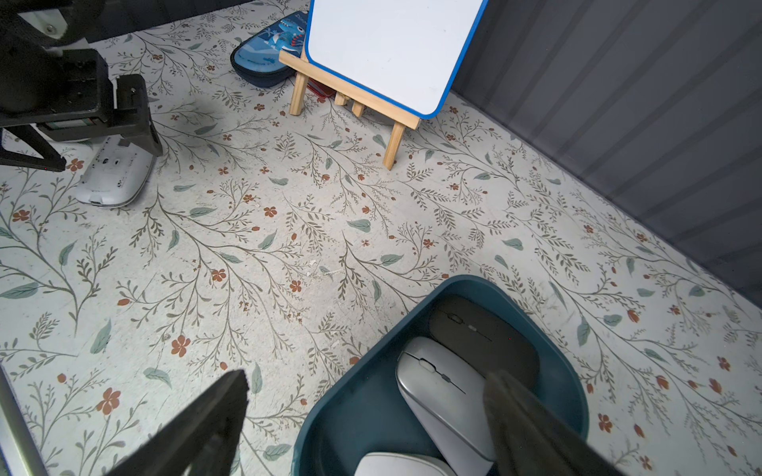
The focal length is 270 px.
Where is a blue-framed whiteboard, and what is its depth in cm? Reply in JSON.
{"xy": [390, 45], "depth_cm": 33.4}
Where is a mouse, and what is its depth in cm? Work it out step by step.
Location: (482, 339)
Opposite edges: (469, 364), (503, 320)
Span in the image = √((503 - 469)² + (364 - 320)²) = 56 px
True span ≈ 5.7 cm
Distance = focal length × true span / span in the image = 270 × 5.7 / 56 = 27.5 cm
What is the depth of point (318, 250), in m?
0.340
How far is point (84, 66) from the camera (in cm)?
23.5
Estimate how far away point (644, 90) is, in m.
0.386
